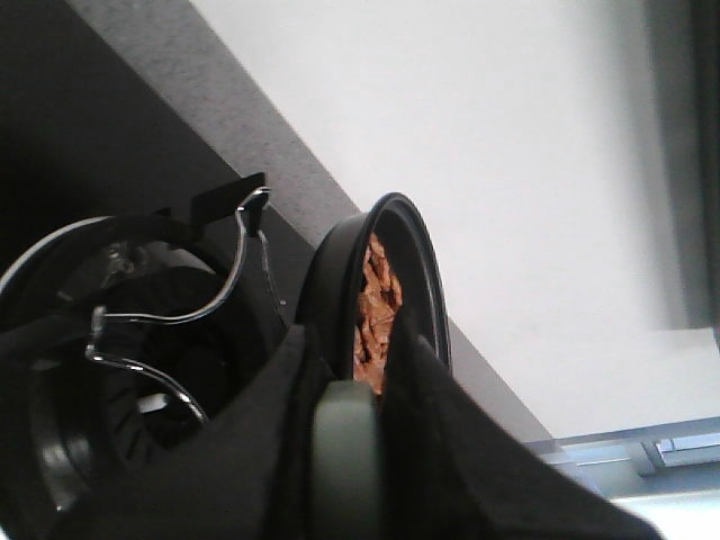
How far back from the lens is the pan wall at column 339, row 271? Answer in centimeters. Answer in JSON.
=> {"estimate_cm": 17.7}
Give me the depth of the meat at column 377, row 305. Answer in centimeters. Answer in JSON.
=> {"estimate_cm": 23.8}
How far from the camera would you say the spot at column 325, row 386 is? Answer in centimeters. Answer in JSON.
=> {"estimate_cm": 10.9}
